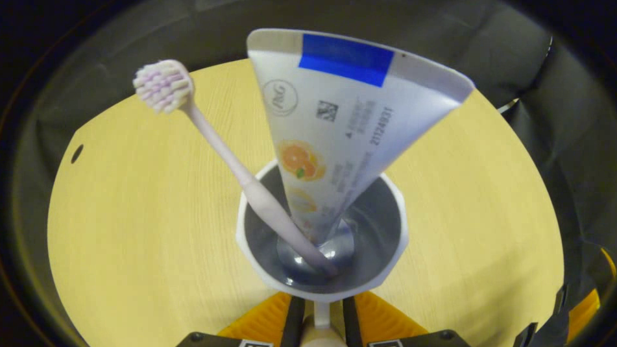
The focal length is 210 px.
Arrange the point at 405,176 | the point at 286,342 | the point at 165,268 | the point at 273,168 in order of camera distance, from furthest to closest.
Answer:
the point at 405,176
the point at 165,268
the point at 273,168
the point at 286,342

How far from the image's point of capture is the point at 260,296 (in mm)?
160

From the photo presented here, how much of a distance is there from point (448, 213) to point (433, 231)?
3.8cm

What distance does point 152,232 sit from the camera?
0.191m

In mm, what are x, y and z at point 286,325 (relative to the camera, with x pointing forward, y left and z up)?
(79, 13, -87)

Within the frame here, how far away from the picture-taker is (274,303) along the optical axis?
0.102 meters

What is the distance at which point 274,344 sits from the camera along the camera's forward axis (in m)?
0.062

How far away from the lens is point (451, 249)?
0.183m

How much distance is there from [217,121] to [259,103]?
7.0 cm

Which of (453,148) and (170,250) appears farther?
(453,148)

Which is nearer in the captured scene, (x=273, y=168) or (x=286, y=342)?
(x=286, y=342)

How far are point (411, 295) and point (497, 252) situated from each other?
6.15 inches

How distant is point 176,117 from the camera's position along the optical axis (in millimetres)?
296

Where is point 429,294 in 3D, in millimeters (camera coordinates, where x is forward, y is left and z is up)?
(157, -129, -142)

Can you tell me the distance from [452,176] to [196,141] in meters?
0.361

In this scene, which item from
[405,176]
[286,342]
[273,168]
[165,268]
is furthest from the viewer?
[405,176]

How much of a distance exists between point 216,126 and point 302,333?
29.5cm

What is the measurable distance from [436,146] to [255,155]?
252 mm

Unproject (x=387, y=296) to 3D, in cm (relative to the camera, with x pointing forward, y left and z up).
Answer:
(16.0, -7.8, -13.7)

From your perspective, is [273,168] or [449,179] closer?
[273,168]

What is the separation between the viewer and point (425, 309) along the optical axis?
0.147 metres

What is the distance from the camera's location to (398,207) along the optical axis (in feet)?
0.307

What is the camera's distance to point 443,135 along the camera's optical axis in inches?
10.96
